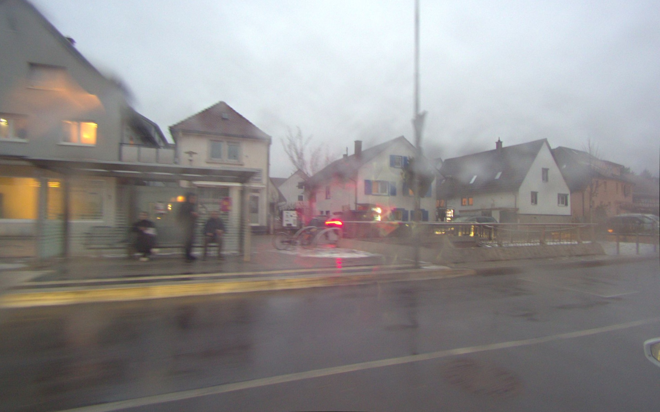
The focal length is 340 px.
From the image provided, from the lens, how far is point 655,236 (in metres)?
17.7

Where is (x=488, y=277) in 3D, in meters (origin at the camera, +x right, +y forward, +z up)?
(4.46, 9.69, -1.91)

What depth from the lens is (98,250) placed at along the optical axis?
358 inches

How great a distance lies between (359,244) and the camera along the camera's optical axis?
12.4m

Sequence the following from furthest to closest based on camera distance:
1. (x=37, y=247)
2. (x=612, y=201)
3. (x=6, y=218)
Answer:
(x=612, y=201), (x=6, y=218), (x=37, y=247)

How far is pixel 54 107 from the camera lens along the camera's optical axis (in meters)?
18.4

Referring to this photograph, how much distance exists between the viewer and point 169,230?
9.62m

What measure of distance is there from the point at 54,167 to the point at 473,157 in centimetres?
4248

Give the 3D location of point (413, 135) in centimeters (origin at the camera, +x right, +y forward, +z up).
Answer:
(197, 825, 173)

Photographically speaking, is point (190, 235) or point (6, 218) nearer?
point (190, 235)

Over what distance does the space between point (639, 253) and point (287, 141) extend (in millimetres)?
14702

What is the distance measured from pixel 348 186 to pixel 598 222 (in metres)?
17.3

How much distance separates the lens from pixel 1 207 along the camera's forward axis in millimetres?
17770

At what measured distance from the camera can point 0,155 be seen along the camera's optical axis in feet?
54.9

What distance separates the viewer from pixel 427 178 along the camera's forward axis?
27408 mm

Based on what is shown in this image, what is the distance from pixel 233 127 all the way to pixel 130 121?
6.95m

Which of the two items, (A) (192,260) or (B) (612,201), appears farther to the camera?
(B) (612,201)

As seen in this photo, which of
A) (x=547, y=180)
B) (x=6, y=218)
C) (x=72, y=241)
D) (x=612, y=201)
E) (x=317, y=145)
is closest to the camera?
(x=72, y=241)

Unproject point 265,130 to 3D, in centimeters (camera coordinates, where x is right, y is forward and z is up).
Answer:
(-461, 2314, 512)

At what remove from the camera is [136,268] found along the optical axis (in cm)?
857

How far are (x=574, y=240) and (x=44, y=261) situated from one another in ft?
51.1

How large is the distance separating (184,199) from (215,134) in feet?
47.3

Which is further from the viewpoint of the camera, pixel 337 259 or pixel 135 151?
pixel 135 151
